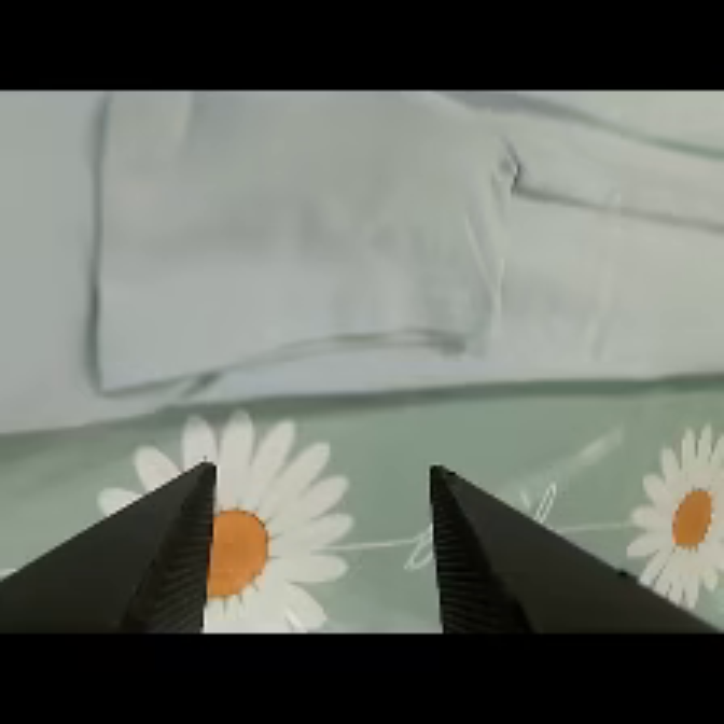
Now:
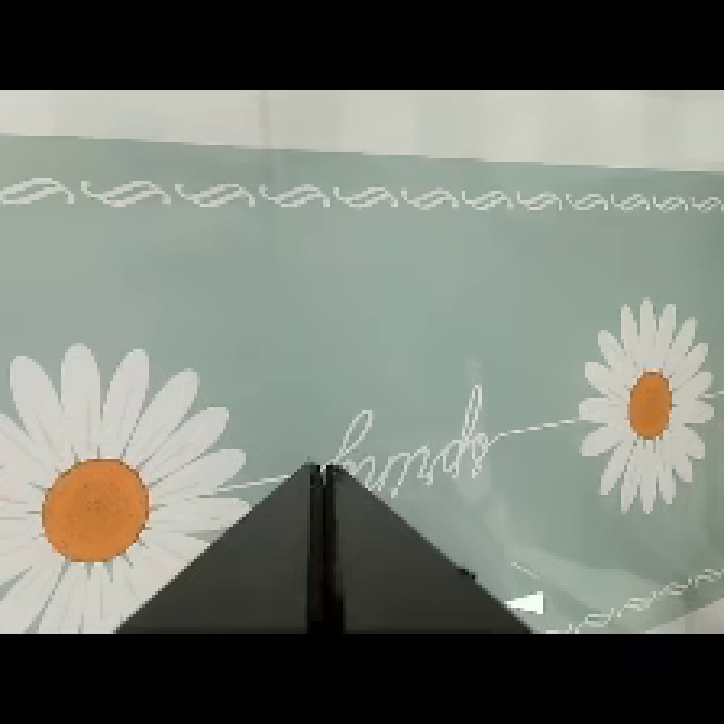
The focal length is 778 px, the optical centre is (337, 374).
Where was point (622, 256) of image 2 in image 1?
[696, 384]
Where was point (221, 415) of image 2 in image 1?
[341, 484]
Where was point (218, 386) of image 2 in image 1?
[344, 458]
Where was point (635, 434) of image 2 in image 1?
[674, 543]
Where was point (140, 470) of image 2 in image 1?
[267, 523]
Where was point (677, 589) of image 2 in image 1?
out of view
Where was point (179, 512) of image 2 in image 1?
[291, 563]
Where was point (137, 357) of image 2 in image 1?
[286, 425]
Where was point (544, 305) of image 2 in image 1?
[622, 419]
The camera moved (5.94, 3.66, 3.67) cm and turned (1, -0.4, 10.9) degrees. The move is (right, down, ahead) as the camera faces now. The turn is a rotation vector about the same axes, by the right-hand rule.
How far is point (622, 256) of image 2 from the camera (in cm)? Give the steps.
In image 1: (696, 384)
Lens distortion: small
Without the rotation = (696, 384) rotated by (-1, 0.4, -10.9) degrees = (699, 329)
Shift in x = 699 - 622 = 77 px
Pixels from centre = 699 - 337 = 362 px
Depth = (focal length · move right - pixels from centre · move ahead) / shift = (778 · 5.94 - 362 · 3.67) / 77 = (4621.32 - 1328.54) / 77 = 3292.78 / 77 = 42.8 cm
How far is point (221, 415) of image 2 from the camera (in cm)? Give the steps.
In image 1: (341, 484)
Lens distortion: small
Without the rotation = (341, 484) rotated by (-1, 0.4, -10.9) degrees = (368, 495)
Shift in x = 368 - 221 = 147 px
Pixels from centre = 368 - 337 = 31 px
Depth = (focal length · move right - pixels from centre · move ahead) / shift = (778 · 5.94 - 31 · 3.67) / 147 = (4621.32 - 113.77) / 147 = 4507.55 / 147 = 30.7 cm
